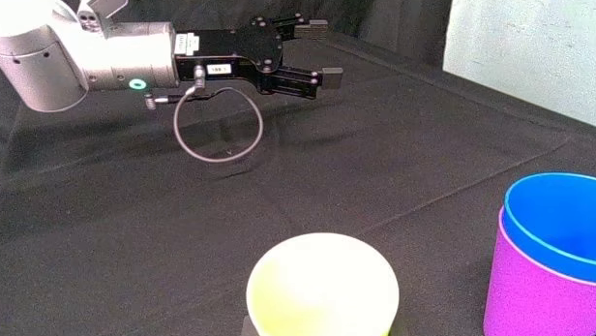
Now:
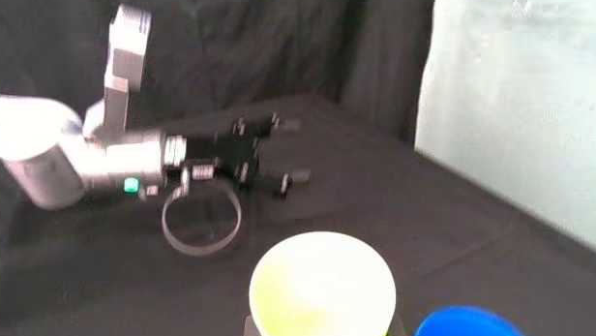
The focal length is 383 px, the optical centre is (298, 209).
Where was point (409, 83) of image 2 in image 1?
[437, 12]
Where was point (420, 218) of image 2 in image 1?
[462, 132]
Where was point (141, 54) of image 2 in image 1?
out of view
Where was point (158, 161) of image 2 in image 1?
[168, 56]
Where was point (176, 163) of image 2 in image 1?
[189, 54]
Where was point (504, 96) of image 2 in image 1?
[545, 19]
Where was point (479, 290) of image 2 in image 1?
hidden
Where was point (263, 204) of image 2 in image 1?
[284, 125]
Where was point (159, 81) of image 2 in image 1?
[165, 11]
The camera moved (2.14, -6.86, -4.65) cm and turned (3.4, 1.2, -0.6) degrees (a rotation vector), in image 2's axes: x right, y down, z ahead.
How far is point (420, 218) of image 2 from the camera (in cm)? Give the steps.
Same point in image 1: (462, 132)
Lens distortion: small
With the camera's turn undone = (462, 132) rotated by (-3.4, -1.2, 0.6) degrees = (452, 158)
Parallax in y = 158 − 218 = -60 px
Pixels from centre = 158 − 209 = -51 px
Depth = (focal length × move down − pixels from centre × move ahead) / parallax = (383 × (-6.86) − (-51) × (-4.65)) / (-60) = (-2627.38 − 237.15) / (-60) = -2864.53 / (-60) = 47.7 cm
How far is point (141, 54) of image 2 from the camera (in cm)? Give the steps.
Same point in image 1: out of view, so can't triangulate
Estimated depth ≈ 29.1 cm
